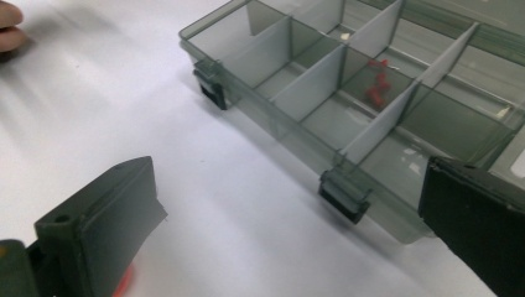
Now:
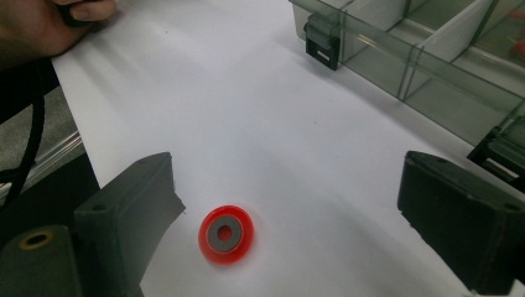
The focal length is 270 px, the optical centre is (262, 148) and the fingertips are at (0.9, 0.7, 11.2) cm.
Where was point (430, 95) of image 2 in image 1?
[291, 143]
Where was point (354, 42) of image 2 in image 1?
[234, 90]
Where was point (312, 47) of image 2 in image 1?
[204, 89]
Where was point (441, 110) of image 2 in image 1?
[300, 153]
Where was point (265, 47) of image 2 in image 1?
[168, 85]
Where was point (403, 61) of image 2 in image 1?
[265, 111]
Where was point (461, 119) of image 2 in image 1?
[311, 161]
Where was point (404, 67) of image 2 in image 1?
[269, 119]
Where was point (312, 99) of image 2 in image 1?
[203, 138]
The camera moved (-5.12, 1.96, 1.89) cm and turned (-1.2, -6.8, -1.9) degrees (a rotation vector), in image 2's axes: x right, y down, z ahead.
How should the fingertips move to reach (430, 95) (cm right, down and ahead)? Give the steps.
Match in image 1: (291, 143)
Lens distortion: small
With the camera's turn undone = (291, 143) rotated by (1.2, 6.8, 1.9) degrees = (324, 139)
Parallax in x = 324 - 430 = -106 px
Pixels from centre = 324 - 262 = 62 px
Depth = (focal length * move right - pixels from centre * move ahead) / parallax = (270 * (-5.12) - 62 * 1.89) / (-106) = (-1382.4 - 117.18) / (-106) = -1499.58 / (-106) = 14.1 cm
Right of the camera = (x - centre x) * depth / focal length = (430 - 262) * 14.1 / 270 = 8.8 cm
Down from the camera = (y - centre y) * depth / focal length = (95 - 148) * 14.1 / 270 = -2.8 cm
From the fingertips = (right, down, depth) - fingertips = (8.8, -2.8, 14.1) - (0.9, 0.7, 11.2) = (7.9, -3.5, 2.9) cm
Between the fingers? no
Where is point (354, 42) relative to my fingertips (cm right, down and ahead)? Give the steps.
Match in image 1: (234, 90)
Lens distortion: small
With the camera's turn undone = (234, 90) rotated by (1.2, 6.8, 1.9) degrees = (268, 84)
Parallax in x = 268 - 354 = -86 px
Pixels from centre = 268 - 262 = 6 px
Depth = (focal length * move right - pixels from centre * move ahead) / parallax = (270 * (-5.12) - 6 * 1.89) / (-86) = (-1382.4 - 11.34) / (-86) = -1393.74 / (-86) = 16.2 cm
Right of the camera = (x - centre x) * depth / focal length = (354 - 262) * 16.2 / 270 = 5.5 cm
Down from the camera = (y - centre y) * depth / focal length = (42 - 148) * 16.2 / 270 = -6.4 cm
From the fingertips = (right, down, depth) - fingertips = (5.5, -6.4, 16.2) - (0.9, 0.7, 11.2) = (4.6, -7.1, 5.0) cm
Between the fingers? no
